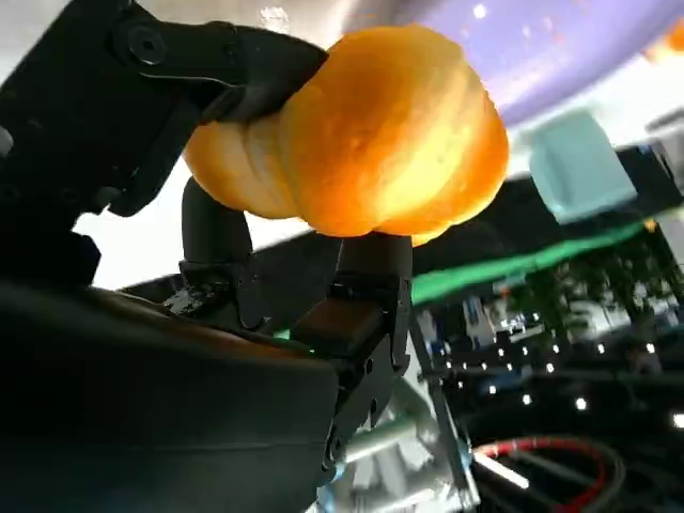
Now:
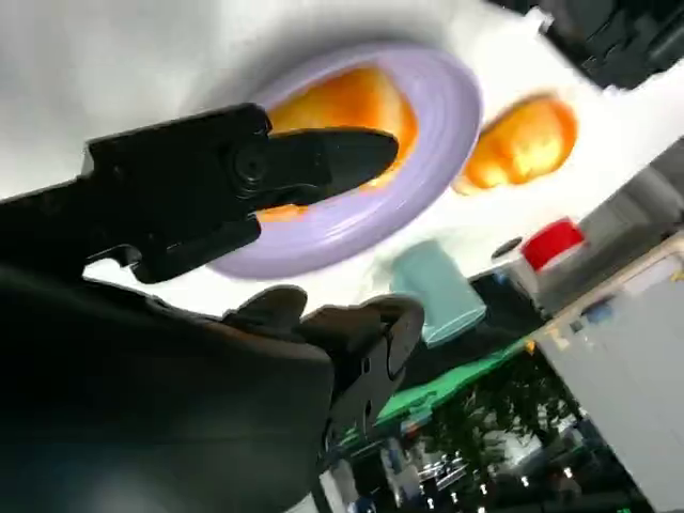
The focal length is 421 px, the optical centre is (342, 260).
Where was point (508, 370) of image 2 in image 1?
[612, 244]
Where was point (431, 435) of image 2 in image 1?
[515, 297]
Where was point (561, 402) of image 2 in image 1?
[664, 283]
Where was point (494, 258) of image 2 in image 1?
[652, 127]
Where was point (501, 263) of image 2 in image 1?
[655, 134]
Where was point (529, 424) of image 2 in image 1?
[622, 300]
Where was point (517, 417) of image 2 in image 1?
[611, 291]
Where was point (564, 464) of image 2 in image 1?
[649, 340]
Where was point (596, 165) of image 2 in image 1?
out of view
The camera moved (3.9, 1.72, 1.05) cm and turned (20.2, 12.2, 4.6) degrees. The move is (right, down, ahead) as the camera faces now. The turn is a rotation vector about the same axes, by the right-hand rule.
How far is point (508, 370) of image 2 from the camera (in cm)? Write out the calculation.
Same point in image 1: (612, 244)
Lens distortion: small
Corrected for the turn = (612, 244) rotated by (-20.2, -12.2, -4.6) degrees = (510, 374)
Disparity in y = 374 - 370 = 4 px, too small to triangulate
Depth ≈ 349.1 cm
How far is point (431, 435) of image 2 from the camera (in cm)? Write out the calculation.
Same point in image 1: (515, 297)
Lens distortion: small
Corrected for the turn = (515, 297) rotated by (-20.2, -12.2, -4.6) degrees = (436, 439)
Disparity in x = 436 - 431 = 5 px, too small to triangulate
Depth ≈ 387.4 cm
